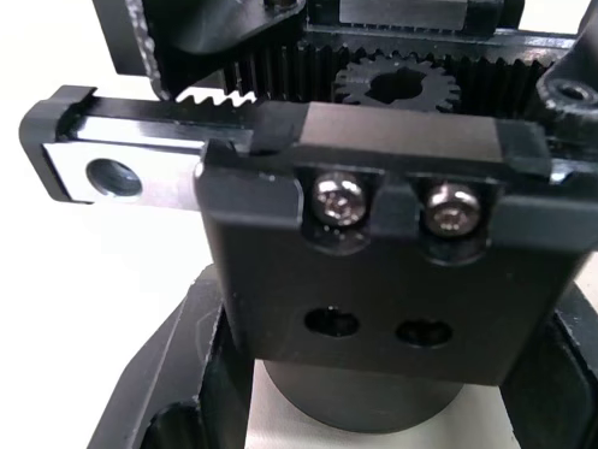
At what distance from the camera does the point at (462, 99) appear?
about 6.8 centimetres
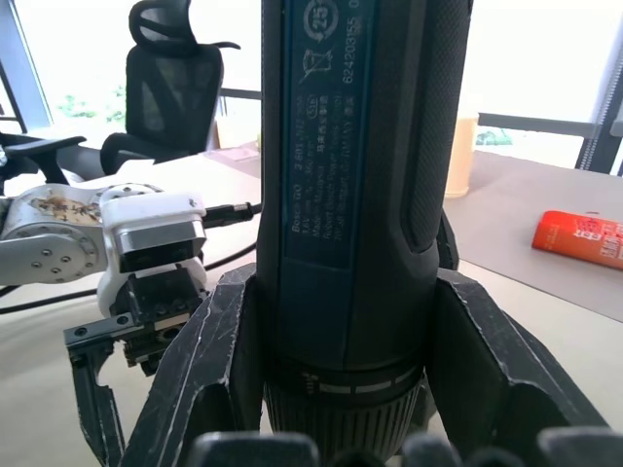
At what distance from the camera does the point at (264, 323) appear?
about 8.0 centimetres
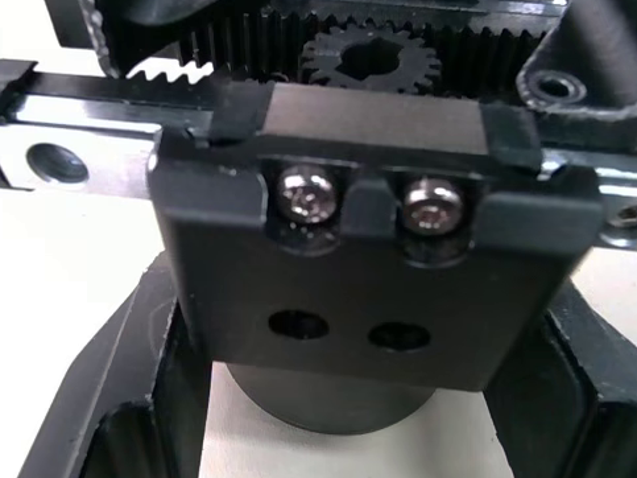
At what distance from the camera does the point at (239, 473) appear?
about 9.4 centimetres
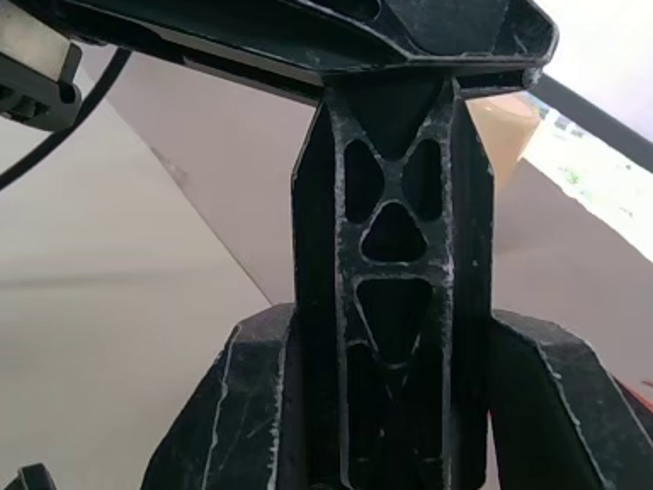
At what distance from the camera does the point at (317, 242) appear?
about 8.6 centimetres
